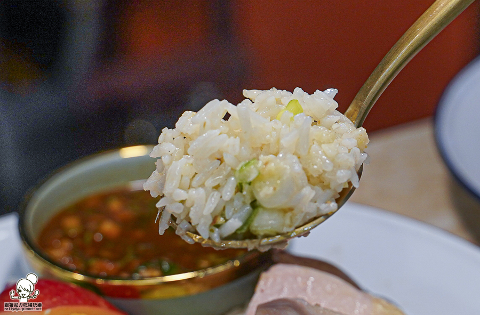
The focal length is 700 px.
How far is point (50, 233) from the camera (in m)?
0.284
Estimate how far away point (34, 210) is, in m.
0.274
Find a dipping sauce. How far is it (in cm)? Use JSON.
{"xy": [122, 239], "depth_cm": 28.5}
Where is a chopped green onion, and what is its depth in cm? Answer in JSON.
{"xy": [249, 218], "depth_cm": 19.0}
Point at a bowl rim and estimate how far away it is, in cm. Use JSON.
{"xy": [109, 280], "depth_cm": 23.5}
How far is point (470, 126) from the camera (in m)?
0.322
